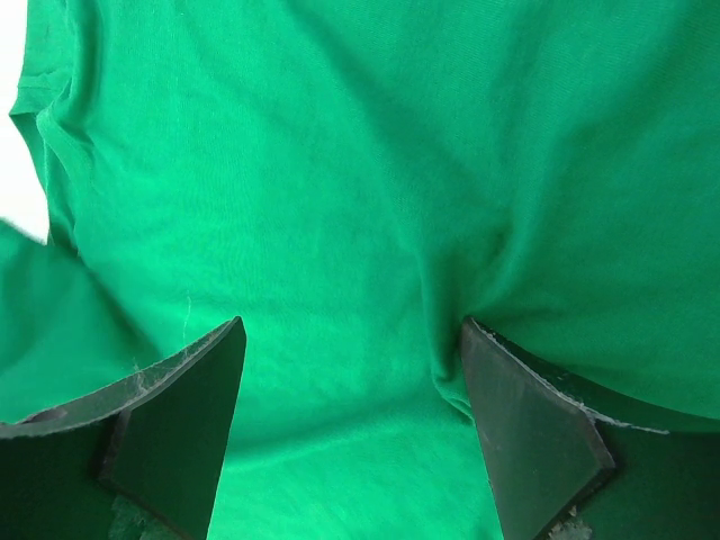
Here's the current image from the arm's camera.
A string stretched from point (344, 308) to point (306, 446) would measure 7.7 centimetres.
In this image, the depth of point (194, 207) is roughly 23.8 centimetres.
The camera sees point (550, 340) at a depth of 13.3 centimetres.
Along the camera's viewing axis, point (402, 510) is 18.3 centimetres out.
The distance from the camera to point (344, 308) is 18.1 centimetres.
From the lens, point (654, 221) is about 11.3 centimetres away.
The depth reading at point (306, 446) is 21.0 centimetres.
